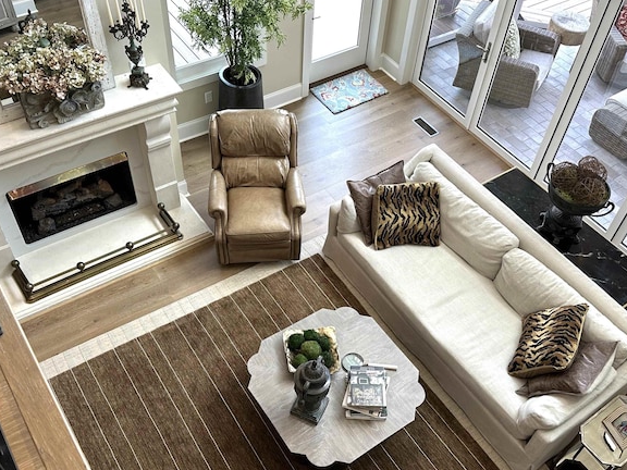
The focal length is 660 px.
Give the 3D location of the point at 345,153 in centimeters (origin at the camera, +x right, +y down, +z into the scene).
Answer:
(29, -74, 606)

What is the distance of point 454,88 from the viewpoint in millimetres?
6367

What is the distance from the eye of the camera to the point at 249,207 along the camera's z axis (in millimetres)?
4884

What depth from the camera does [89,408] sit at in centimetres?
429

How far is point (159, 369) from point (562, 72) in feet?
12.5

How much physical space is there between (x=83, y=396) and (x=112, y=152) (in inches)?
69.2

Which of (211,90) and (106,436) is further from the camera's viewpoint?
(211,90)

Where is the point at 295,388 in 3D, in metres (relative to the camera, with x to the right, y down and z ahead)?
(-0.10, 0.86, 3.68)

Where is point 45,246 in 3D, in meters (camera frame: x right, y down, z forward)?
(-2.05, 0.09, 5.09)

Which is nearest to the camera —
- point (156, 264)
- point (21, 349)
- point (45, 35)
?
point (21, 349)

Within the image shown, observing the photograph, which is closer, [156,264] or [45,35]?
[45,35]

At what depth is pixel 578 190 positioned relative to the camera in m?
4.28

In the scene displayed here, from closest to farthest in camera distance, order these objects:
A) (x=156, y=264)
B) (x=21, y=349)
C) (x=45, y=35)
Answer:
(x=21, y=349), (x=45, y=35), (x=156, y=264)

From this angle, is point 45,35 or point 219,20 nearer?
point 45,35

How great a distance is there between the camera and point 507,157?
19.8 ft

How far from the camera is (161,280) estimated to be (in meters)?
5.02

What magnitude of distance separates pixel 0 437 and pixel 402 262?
3280 millimetres

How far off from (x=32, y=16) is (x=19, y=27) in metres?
0.10

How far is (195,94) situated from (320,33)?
145 cm

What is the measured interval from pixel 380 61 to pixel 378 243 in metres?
2.91

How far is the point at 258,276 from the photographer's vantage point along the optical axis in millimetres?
5048

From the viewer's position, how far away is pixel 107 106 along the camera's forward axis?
446cm

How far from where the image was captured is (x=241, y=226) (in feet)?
15.6
